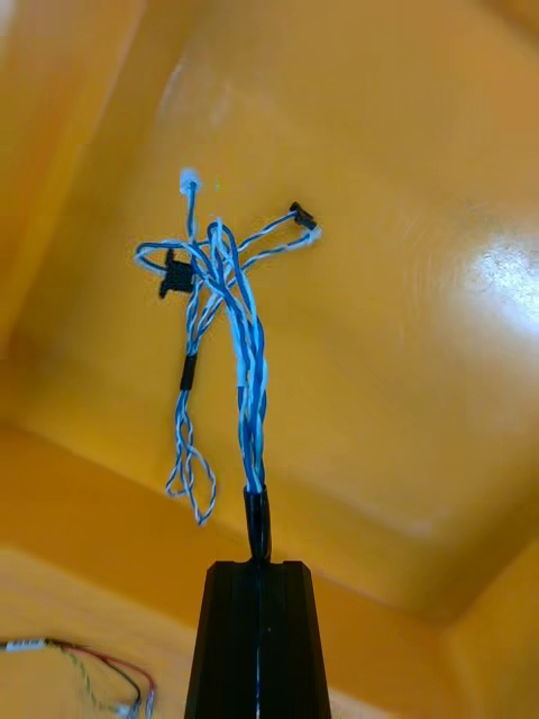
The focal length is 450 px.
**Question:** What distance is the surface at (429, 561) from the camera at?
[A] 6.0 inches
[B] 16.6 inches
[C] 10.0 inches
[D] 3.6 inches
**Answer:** [C] 10.0 inches

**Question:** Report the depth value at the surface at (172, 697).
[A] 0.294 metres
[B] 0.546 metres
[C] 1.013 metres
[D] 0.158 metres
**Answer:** [A] 0.294 metres

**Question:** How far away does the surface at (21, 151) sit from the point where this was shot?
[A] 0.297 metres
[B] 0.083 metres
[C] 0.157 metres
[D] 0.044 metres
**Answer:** [C] 0.157 metres

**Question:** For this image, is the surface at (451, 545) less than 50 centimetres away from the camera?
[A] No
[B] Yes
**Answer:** [B] Yes

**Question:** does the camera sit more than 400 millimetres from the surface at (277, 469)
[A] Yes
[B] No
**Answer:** [B] No

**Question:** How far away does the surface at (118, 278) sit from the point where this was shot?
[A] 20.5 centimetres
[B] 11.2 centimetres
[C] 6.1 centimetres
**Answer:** [A] 20.5 centimetres

